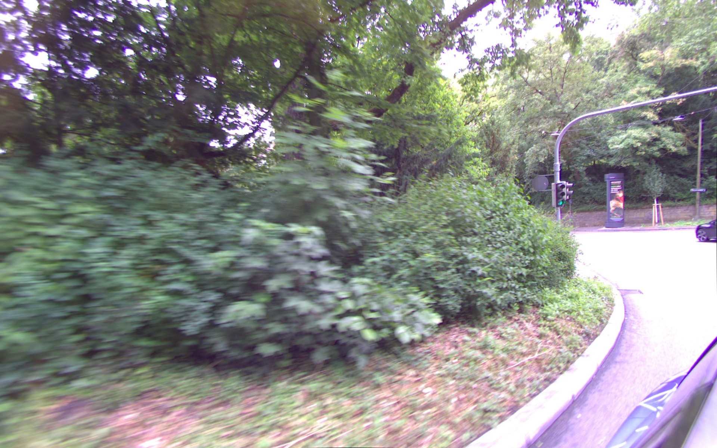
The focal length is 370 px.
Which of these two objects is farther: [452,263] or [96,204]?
[452,263]

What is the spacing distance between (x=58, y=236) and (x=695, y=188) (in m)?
44.9

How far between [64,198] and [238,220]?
1.21m

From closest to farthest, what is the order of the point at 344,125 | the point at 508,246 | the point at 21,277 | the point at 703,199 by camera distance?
the point at 21,277, the point at 344,125, the point at 508,246, the point at 703,199

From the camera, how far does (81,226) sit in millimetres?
2521

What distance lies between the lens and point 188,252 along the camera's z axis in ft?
8.85

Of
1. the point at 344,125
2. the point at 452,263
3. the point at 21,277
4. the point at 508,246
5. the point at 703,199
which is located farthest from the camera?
the point at 703,199

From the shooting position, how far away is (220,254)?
271cm

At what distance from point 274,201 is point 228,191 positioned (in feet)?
3.71

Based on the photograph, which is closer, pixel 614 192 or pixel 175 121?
pixel 175 121

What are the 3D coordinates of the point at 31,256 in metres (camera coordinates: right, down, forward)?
(-2.14, 0.23, 2.46)

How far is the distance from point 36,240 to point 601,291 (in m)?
8.31

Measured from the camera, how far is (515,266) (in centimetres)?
510

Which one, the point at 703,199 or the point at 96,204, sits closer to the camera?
the point at 96,204

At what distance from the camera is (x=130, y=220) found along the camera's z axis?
9.23ft

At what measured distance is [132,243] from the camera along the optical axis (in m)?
2.72

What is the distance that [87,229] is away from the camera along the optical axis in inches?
101

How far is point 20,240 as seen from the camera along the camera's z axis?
92.2 inches

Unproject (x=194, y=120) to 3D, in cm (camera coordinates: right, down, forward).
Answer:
(-237, -143, 552)

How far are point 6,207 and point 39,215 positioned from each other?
24cm

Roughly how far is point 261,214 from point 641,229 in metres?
36.9

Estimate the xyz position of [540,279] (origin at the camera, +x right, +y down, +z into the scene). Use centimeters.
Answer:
(350, 107, 694)

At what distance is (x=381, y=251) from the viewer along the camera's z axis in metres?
3.76
